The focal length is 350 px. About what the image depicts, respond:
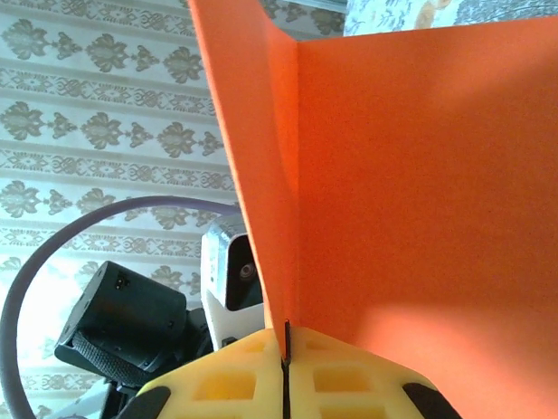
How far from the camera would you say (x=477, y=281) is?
129 mm

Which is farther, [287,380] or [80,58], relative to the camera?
[80,58]

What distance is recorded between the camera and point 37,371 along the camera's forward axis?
2.219 ft

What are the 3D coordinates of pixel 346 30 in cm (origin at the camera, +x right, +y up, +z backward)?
(12.3, 32.6, -63.8)

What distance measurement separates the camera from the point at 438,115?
12.7 centimetres

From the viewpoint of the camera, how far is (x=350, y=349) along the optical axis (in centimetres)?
7.5

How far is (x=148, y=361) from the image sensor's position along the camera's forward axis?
0.218 meters

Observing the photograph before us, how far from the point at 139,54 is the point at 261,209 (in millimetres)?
683

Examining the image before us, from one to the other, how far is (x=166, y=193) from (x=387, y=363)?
66.1 cm

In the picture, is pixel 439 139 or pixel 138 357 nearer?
pixel 439 139

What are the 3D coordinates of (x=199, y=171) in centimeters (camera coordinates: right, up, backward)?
(-15.5, 7.4, -69.0)

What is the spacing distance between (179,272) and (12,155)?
36.4 cm

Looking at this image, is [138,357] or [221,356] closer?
[221,356]

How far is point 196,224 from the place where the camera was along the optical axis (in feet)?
2.290

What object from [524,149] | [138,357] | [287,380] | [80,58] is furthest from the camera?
[80,58]

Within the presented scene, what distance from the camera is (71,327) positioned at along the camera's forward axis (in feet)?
0.670

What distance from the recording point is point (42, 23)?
613 mm

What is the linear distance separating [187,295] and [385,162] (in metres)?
0.651

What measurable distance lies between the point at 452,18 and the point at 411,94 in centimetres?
28.5

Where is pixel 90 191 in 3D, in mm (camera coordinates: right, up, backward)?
(-352, 34, -658)

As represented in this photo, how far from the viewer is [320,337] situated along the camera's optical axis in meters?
0.082

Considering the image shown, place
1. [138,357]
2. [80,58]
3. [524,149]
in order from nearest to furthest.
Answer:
[524,149] → [138,357] → [80,58]

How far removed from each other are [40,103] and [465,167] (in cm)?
72.2
